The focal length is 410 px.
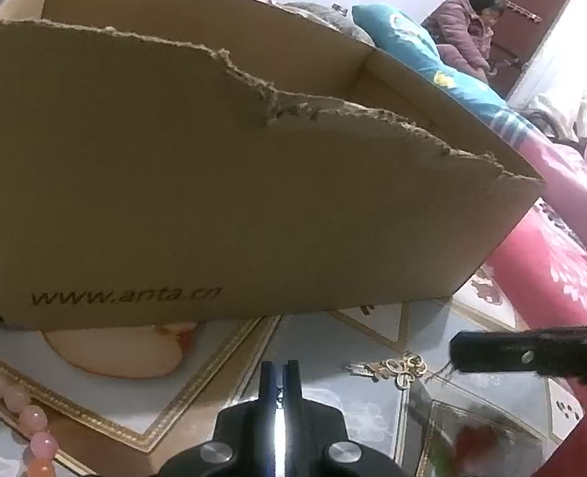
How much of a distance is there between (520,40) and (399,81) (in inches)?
117.10

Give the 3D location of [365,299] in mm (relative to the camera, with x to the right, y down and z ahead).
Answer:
(41, 34, 228)

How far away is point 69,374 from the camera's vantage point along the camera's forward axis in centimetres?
12.7

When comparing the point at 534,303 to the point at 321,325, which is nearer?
the point at 321,325

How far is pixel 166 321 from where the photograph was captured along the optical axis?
16.3 cm

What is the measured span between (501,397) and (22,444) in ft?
0.869

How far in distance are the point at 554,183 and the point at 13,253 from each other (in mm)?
823

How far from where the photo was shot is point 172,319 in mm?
164

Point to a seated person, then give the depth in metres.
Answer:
[466, 29], 1.736 metres

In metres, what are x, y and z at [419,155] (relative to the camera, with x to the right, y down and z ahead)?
(0.049, -0.033, 0.151)

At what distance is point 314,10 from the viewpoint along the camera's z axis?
2.862 feet

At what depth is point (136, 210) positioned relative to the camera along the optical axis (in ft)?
0.380

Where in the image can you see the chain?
[393, 370]

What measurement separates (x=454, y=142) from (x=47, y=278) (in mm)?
287

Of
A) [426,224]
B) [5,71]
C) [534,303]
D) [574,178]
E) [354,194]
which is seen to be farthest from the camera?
[574,178]

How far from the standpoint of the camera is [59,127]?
0.283ft

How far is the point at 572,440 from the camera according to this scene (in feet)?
0.780

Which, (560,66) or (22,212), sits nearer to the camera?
(22,212)

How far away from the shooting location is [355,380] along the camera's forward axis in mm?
189
